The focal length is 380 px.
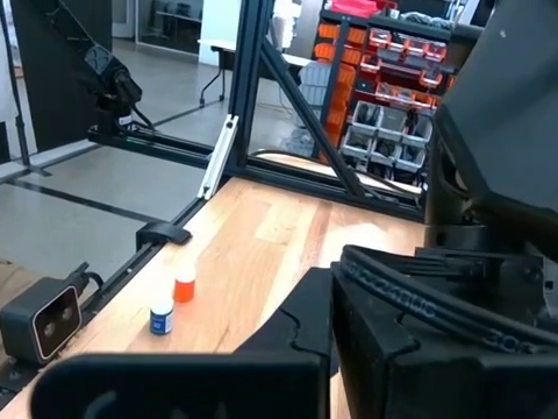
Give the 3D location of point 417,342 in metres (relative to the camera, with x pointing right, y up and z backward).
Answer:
(0.023, -0.022, -0.061)

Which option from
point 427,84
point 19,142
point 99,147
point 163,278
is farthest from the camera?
point 99,147

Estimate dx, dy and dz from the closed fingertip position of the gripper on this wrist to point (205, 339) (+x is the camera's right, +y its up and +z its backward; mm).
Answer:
(-81, -98, -233)

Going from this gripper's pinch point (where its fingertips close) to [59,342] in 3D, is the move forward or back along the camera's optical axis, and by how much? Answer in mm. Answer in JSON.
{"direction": "forward", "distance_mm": 188}

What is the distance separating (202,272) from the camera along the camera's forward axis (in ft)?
1.393

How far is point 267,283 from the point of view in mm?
428

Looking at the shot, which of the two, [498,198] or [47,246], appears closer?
[498,198]

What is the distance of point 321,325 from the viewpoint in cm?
6.8

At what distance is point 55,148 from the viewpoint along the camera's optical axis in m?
2.649

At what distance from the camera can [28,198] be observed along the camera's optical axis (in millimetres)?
2085

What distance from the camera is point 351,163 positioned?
2.260m

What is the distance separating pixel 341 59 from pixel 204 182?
6.582 ft

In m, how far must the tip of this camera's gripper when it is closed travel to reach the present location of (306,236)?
0.428

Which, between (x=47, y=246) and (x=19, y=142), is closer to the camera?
(x=47, y=246)

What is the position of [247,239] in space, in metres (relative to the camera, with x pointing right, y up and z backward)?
(-0.042, -0.039, -0.503)

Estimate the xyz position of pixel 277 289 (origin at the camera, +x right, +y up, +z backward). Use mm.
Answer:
(-1, -89, -420)

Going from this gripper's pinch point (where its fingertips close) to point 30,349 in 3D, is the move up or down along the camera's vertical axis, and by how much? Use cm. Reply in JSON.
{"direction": "down", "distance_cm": 8.1}

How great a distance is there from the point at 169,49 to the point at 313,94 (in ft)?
11.997

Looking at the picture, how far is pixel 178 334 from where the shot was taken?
0.341m

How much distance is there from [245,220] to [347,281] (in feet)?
1.518

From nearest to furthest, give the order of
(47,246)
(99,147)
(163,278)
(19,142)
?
(163,278)
(47,246)
(19,142)
(99,147)

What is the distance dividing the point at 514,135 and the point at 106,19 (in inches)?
122.72

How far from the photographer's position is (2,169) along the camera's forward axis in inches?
88.49

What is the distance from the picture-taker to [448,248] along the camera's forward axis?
0.524ft

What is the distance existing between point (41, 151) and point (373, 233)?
2626mm

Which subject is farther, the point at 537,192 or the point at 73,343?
the point at 73,343

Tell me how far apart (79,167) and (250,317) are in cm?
255.3
